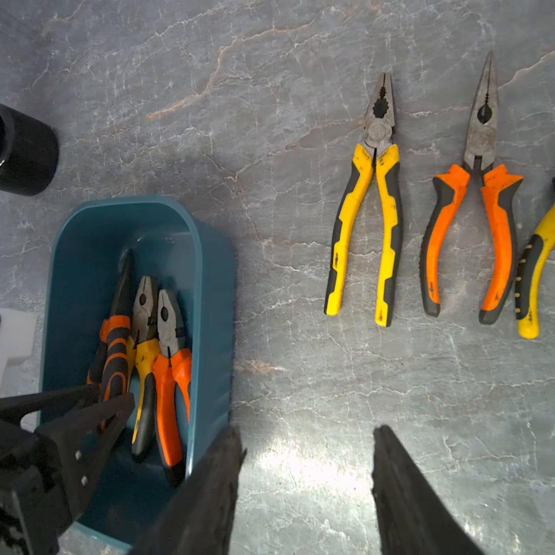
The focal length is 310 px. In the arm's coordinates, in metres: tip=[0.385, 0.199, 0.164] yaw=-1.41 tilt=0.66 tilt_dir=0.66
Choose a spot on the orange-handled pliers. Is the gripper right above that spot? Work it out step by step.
Orange-handled pliers: at (499, 183)
Where the gripper would land: (373, 361)
Error right in the picture ~ 0.085 m
Error up in the picture ~ 0.114 m
Picture right, in the arm's axes = (cos(yaw), sin(yaw)) = (cos(-1.41), sin(-1.41)) = (0.160, -0.987)
Picture up, in the arm's axes = (-sin(yaw), cos(yaw)) = (0.987, 0.160)
Move = error right * picture right + error up * picture up = 0.085 * (0.160, -0.987) + 0.114 * (0.987, 0.160) = (0.126, -0.066) m
Goal = tip + move = (0.385, 0.199) + (0.126, -0.066) = (0.511, 0.133) m
Distance to move = sqrt(0.126**2 + (-0.066)**2) = 0.142 m
Lined up (within 0.02 m)? 0.142 >= 0.02, so no
